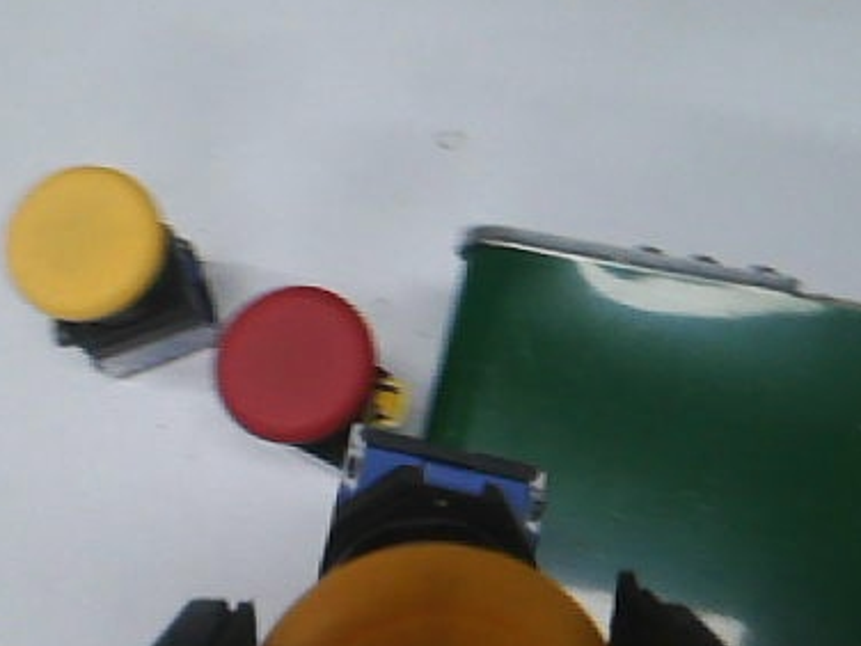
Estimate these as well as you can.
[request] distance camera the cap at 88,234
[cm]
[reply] 26.9
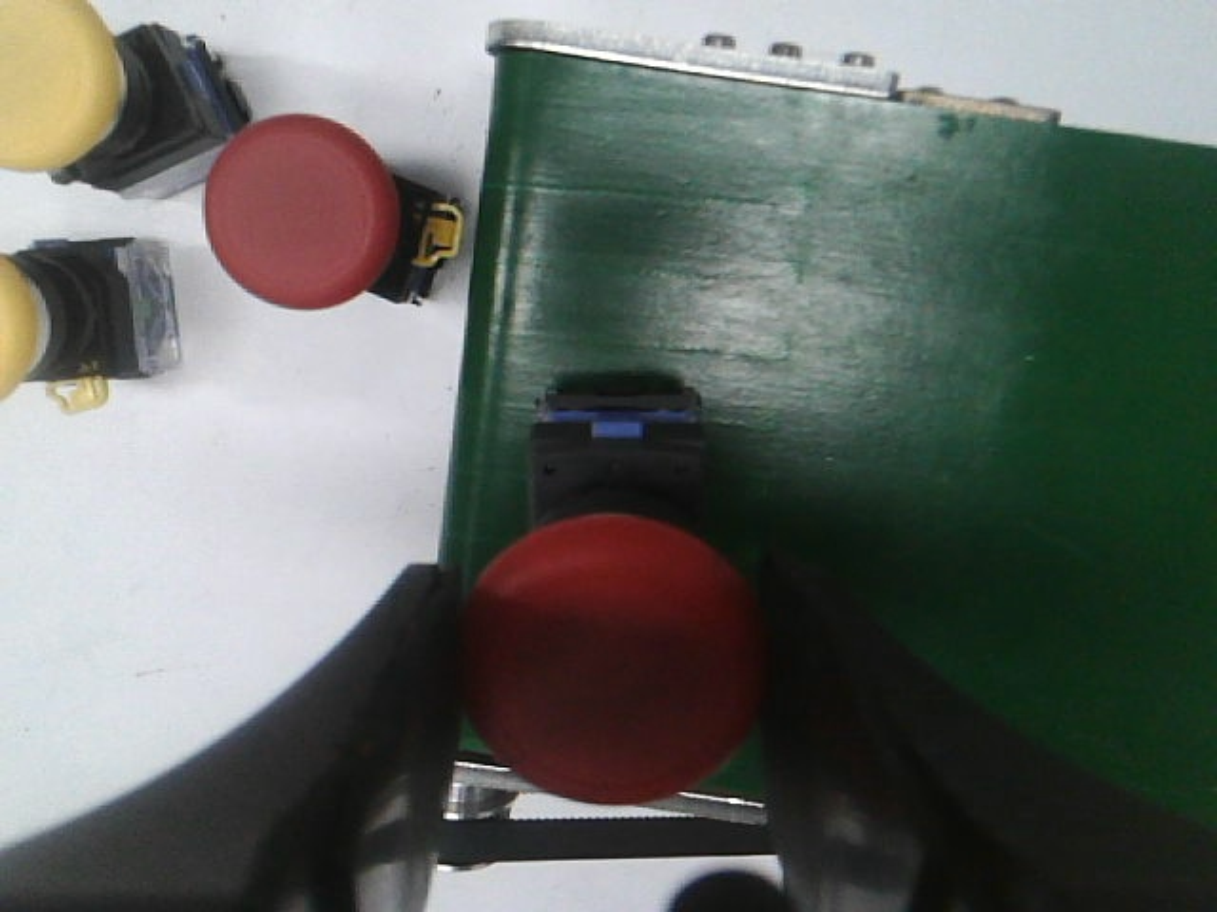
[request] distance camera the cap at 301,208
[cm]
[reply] 18.4
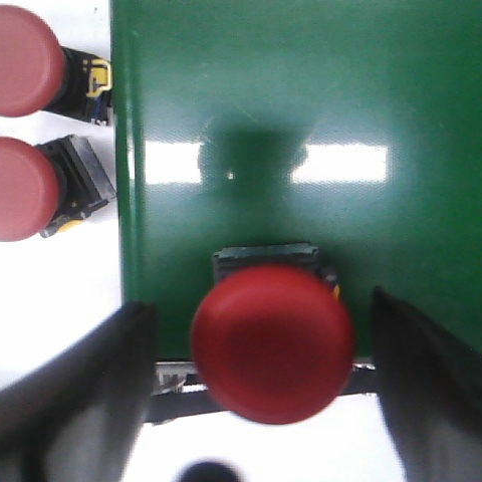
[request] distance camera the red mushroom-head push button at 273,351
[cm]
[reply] 12.6
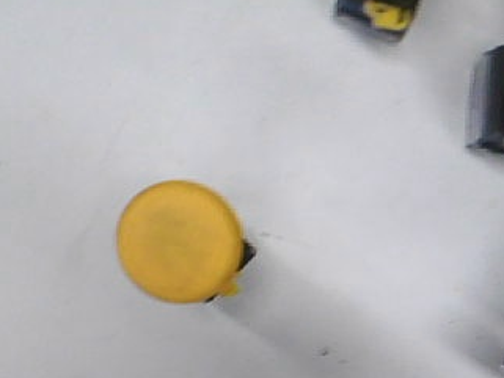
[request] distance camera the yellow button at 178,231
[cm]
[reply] 23.2
